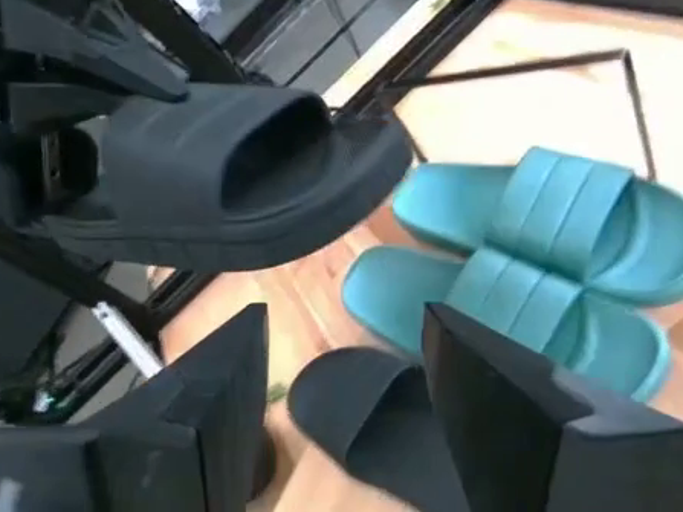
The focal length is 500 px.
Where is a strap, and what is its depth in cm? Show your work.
Location: (514, 297)
Endpoints: (464, 270), (561, 321)
Size in pixels = √((561 - 464)² + (321 - 270)²) = 110 px
True size ≈ 7.0 cm
Distance = focal length × true size / size in pixels = 500 × 7.0 / 110 = 31.8 cm
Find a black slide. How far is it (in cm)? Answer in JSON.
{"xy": [358, 395], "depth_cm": 36.6}
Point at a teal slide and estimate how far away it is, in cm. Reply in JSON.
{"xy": [564, 211], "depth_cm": 35.0}
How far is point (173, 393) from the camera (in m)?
0.07
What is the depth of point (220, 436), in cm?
6.5
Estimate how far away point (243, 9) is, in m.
1.03
